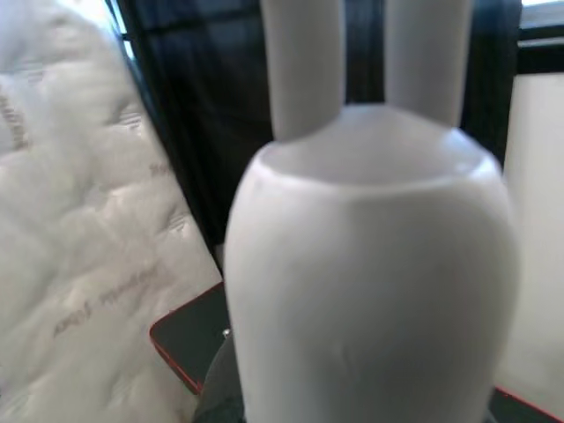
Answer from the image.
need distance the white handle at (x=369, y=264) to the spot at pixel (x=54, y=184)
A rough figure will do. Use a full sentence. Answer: The white handle at (x=369, y=264) and the spot at pixel (x=54, y=184) sit about 73 centimeters from each other.
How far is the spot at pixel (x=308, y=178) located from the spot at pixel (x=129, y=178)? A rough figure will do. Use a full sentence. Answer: The real-world distance between the spot at pixel (x=308, y=178) and the spot at pixel (x=129, y=178) is approximately 73 centimeters.
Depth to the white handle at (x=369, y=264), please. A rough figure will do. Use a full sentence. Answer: The range from the camera to the white handle at (x=369, y=264) is 7 centimeters.
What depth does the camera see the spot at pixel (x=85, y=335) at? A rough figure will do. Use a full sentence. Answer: The camera sees the spot at pixel (x=85, y=335) at a depth of 68 centimeters.
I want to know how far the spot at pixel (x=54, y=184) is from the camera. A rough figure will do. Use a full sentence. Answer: Looking through the camera, the spot at pixel (x=54, y=184) is about 65 centimeters away.
